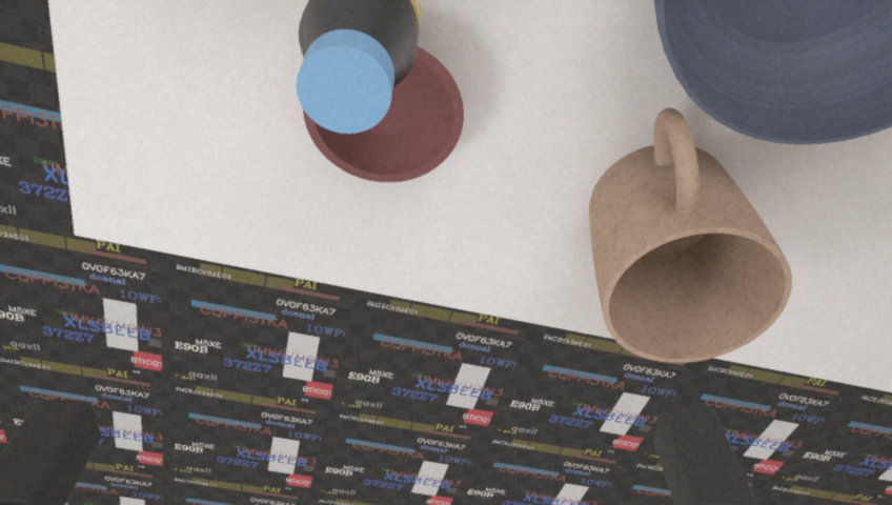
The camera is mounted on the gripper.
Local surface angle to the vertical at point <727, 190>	3 deg
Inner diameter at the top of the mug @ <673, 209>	8cm
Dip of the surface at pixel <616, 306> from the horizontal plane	88 deg
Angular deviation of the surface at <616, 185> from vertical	5 deg
